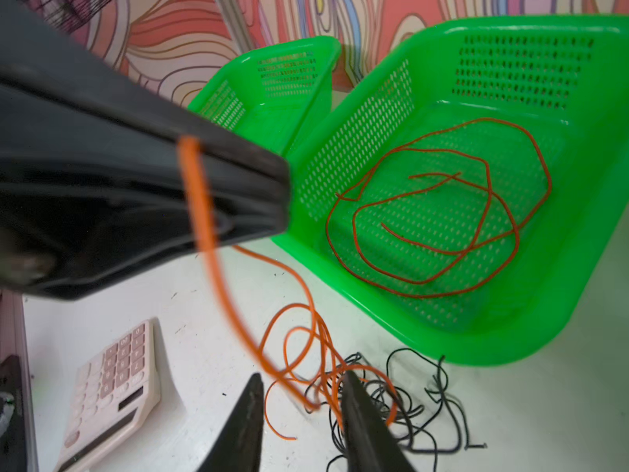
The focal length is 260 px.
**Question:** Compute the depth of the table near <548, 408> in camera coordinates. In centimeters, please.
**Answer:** 21.8 cm

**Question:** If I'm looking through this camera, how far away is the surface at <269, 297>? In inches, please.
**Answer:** 13.3 in

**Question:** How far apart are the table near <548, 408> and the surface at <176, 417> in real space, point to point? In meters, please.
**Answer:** 0.354 m

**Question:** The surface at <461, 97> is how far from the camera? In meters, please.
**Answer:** 0.410 m

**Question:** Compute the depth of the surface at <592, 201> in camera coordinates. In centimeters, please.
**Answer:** 20.2 cm

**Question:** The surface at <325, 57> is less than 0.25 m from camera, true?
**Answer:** no

